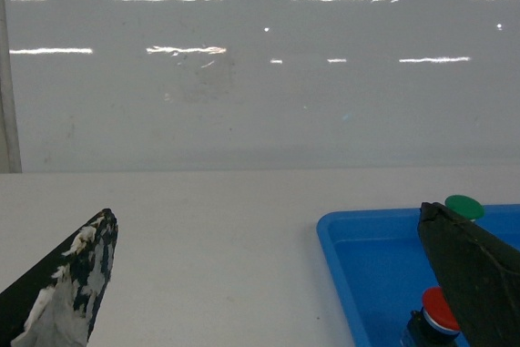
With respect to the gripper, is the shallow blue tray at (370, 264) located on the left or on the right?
right
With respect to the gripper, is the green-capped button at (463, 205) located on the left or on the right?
right
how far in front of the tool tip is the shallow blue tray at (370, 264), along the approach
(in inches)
8.6 in
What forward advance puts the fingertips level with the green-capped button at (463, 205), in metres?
0.233 m
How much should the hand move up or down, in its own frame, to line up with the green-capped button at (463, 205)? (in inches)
down 7.9 in
